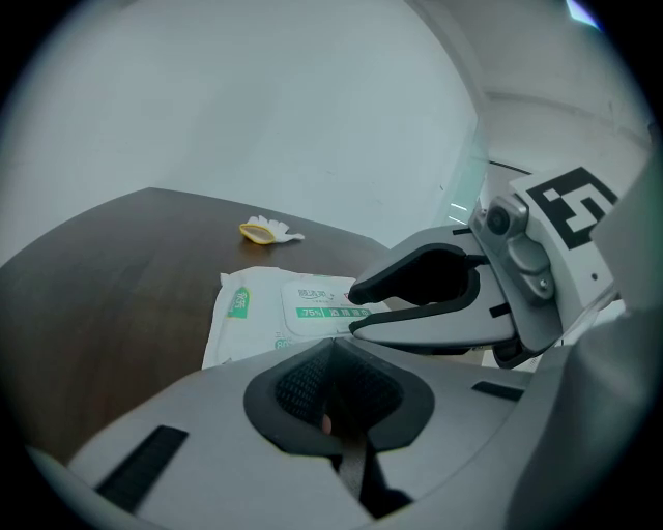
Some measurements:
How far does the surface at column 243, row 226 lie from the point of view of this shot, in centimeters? About 28.9 cm.
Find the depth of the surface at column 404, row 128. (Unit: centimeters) About 78.8 cm.
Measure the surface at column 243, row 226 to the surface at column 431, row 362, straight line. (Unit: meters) About 0.347 m.
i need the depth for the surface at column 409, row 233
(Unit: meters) About 1.356 m.
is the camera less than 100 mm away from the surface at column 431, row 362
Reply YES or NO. YES.
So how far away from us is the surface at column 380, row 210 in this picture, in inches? About 41.0 in.
